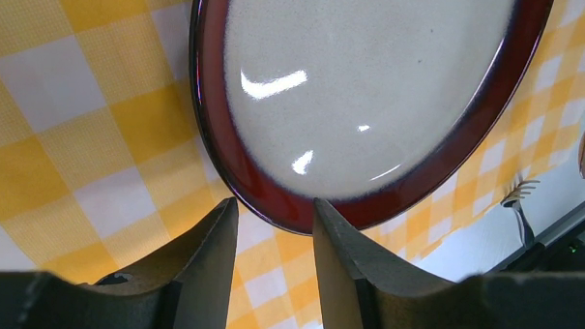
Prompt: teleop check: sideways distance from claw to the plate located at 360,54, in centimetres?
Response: 3.9cm right or so.

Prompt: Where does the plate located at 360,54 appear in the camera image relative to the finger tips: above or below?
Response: In the camera image, the plate located at 360,54 is above the finger tips.

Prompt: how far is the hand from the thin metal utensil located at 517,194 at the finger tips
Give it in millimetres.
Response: The thin metal utensil located at 517,194 is 287mm away.

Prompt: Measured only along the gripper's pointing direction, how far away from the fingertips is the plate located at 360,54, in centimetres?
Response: The plate located at 360,54 is 6.6cm ahead.

